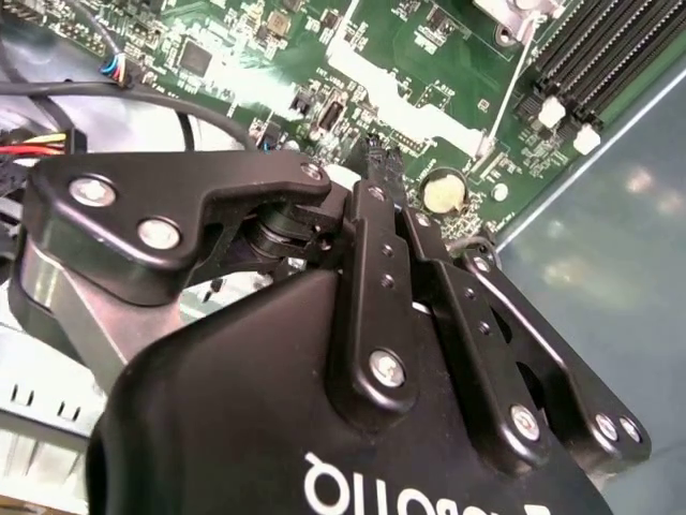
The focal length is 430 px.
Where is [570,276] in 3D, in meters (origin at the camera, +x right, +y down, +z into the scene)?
(0.121, 0.011, 0.222)

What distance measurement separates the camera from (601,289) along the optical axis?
23.0 centimetres

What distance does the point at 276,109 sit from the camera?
0.184m

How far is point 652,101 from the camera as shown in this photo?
16.9 centimetres

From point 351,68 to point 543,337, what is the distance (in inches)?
4.97

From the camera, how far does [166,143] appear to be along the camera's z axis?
209 millimetres

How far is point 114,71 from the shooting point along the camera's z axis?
0.520 ft

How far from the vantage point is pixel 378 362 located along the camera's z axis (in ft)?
0.230

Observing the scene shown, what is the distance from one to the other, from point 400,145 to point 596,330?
17.0 centimetres

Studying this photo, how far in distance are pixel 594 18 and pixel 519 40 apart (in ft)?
0.088

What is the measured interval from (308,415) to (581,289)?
0.700ft

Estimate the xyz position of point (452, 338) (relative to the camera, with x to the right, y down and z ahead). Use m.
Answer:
(0.024, 0.018, 0.092)

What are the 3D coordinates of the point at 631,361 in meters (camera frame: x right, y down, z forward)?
(0.188, 0.068, 0.272)

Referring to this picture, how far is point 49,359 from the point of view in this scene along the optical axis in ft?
0.534

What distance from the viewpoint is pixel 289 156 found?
122 mm

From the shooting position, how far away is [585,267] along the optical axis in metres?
0.219

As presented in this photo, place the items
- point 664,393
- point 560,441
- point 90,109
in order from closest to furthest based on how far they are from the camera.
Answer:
1. point 560,441
2. point 90,109
3. point 664,393

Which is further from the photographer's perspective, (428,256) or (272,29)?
(272,29)

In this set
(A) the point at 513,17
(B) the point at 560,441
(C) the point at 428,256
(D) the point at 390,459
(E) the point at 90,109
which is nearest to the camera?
(D) the point at 390,459

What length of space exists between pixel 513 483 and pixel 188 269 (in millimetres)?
67

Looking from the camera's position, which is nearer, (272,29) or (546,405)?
(546,405)

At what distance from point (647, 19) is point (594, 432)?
15.5 cm

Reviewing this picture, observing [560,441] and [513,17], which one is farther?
[513,17]
